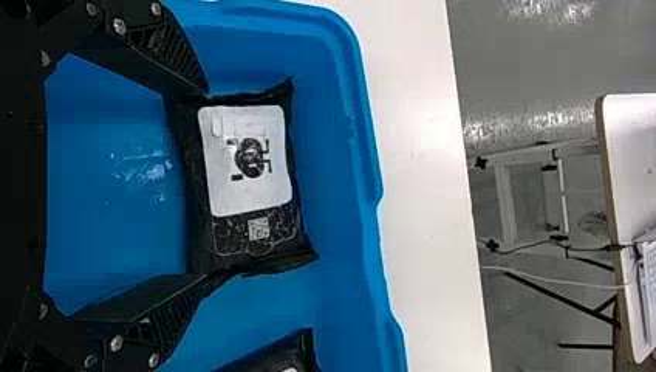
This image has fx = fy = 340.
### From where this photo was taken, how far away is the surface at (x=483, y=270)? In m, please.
1.600 metres

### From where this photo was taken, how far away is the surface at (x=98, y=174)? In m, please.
0.197 metres

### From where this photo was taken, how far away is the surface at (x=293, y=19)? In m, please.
0.191 metres

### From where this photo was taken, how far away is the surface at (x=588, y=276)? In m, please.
2.146 metres

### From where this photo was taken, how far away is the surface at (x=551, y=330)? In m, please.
1.887 metres

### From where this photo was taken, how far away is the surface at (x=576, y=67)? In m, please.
2.149 metres

